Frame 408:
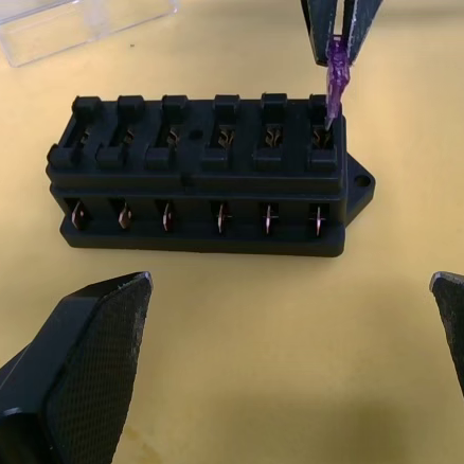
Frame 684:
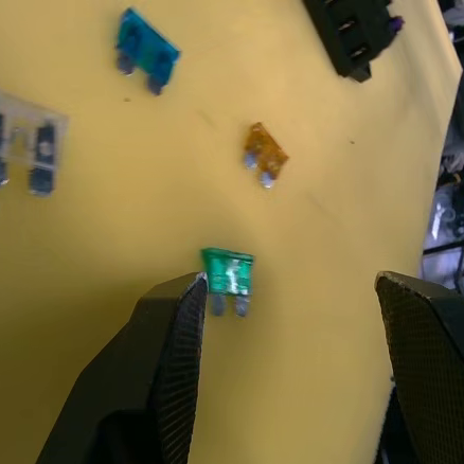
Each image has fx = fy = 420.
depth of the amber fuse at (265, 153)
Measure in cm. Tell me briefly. The amber fuse at (265, 153) has a depth from the camera of 15.3 centimeters.
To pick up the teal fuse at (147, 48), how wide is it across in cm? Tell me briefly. Side to side, the width of the teal fuse at (147, 48) is about 1.8 centimeters.
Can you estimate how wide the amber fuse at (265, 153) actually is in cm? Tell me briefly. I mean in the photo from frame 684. The amber fuse at (265, 153) is roughly 1.8 centimeters across.
